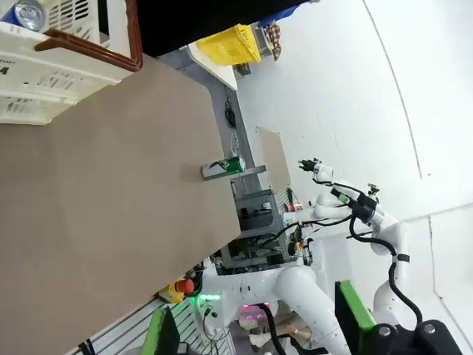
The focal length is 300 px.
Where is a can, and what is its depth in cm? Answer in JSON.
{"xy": [231, 166], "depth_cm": 91.6}
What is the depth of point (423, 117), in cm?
351.3
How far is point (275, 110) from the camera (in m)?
4.474
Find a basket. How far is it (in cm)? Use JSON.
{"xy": [233, 47], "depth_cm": 116.8}
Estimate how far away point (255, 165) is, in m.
4.750
